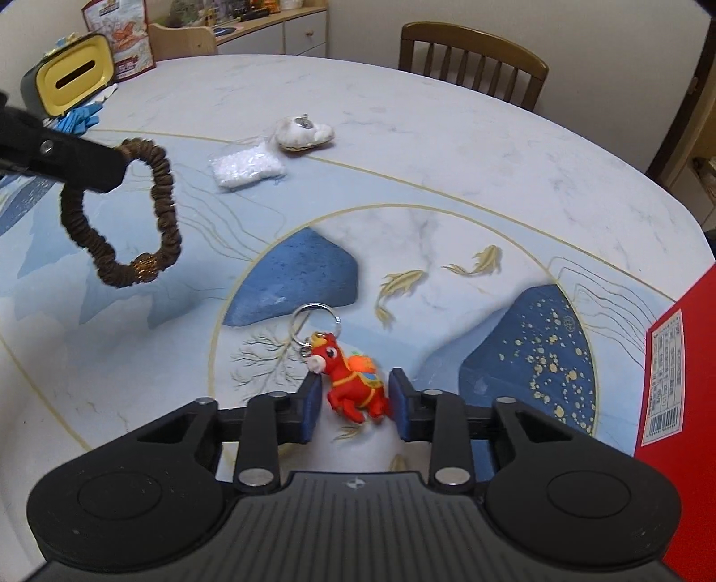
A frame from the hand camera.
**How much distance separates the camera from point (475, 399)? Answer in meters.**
0.172 meters

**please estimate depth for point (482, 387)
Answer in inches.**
7.0 inches

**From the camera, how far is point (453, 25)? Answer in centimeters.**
70.6 centimeters

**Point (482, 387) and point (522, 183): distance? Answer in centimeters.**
22.1 centimeters

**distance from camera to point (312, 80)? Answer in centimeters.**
40.4 centimeters

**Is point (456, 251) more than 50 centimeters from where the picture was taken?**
no

